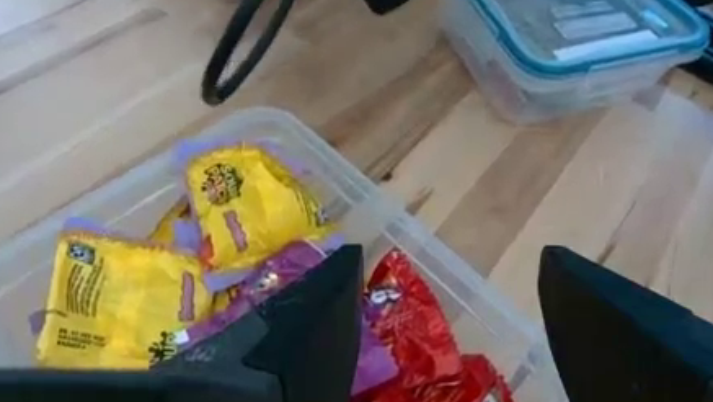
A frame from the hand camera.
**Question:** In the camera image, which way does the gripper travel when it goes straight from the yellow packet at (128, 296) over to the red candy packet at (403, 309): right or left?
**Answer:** right

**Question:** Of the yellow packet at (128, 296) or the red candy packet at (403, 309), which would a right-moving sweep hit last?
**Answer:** the red candy packet

